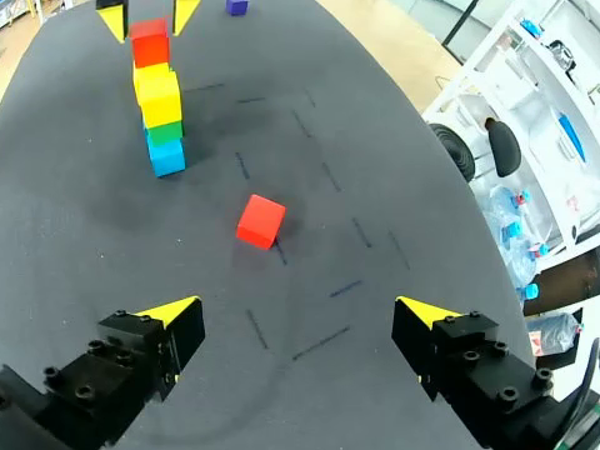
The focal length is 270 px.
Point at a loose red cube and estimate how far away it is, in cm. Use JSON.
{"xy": [260, 223], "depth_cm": 20.2}
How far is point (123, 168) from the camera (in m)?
0.212
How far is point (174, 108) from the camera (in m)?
0.169
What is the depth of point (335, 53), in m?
0.386
